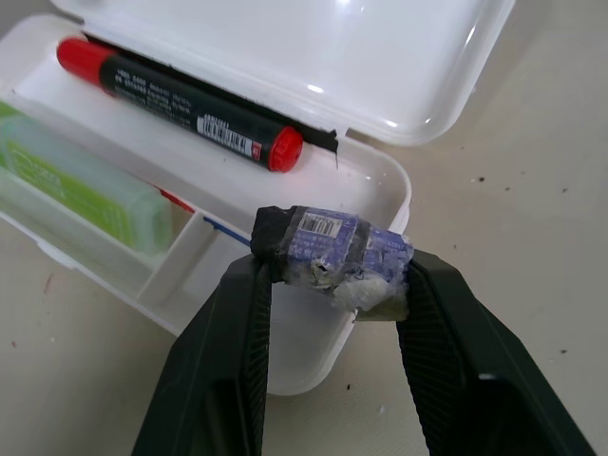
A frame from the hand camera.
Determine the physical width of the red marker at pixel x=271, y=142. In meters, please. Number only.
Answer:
0.016
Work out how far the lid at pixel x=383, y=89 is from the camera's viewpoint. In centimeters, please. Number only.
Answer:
14.7
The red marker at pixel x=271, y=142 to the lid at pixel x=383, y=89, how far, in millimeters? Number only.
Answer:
51
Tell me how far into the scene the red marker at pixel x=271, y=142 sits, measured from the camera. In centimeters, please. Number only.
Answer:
13.5
